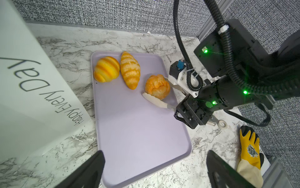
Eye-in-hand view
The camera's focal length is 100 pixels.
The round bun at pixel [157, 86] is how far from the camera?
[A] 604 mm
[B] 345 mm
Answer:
B
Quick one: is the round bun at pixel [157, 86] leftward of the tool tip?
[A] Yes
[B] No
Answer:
B
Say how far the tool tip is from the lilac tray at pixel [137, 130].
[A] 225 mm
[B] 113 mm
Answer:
A
